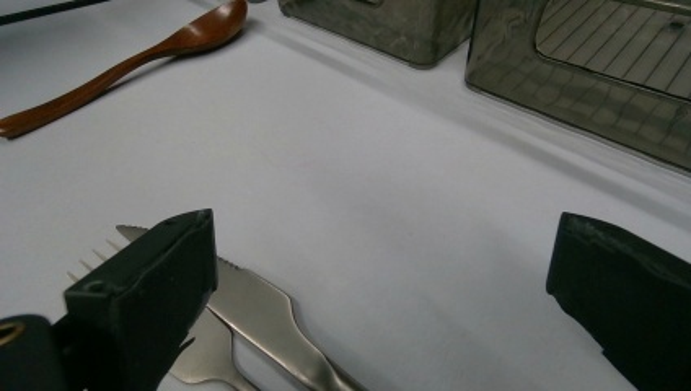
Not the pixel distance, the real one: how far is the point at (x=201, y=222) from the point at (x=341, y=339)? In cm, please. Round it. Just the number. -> 7
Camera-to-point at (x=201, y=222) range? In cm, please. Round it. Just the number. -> 8
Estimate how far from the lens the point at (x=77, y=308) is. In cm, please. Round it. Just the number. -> 5
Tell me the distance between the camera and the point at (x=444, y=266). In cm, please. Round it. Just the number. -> 14
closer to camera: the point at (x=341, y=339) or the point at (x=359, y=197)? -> point at (x=341, y=339)
